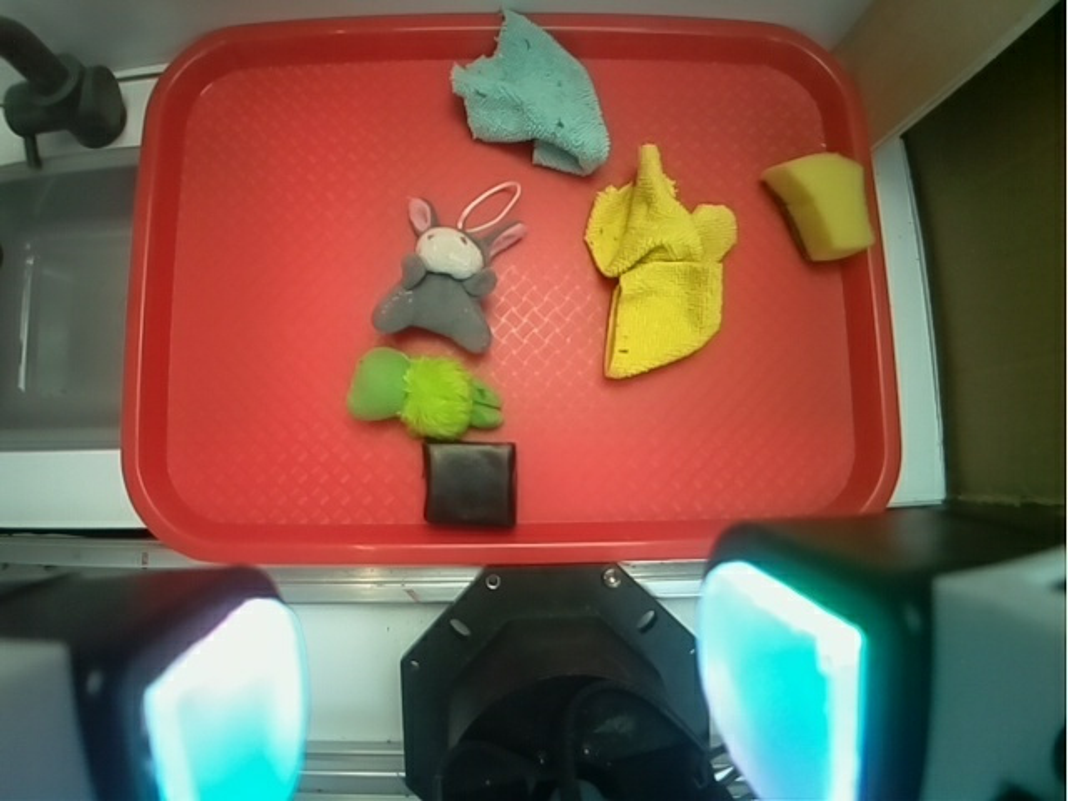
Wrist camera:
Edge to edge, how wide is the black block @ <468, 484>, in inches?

1.6 in

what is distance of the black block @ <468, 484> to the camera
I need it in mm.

260 mm

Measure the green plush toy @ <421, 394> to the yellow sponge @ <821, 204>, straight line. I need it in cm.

21.7 cm

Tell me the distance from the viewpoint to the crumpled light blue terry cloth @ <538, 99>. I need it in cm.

26.8 cm

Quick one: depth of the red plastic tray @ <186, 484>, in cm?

27.4 cm

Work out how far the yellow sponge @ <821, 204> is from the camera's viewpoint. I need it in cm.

26.3 cm

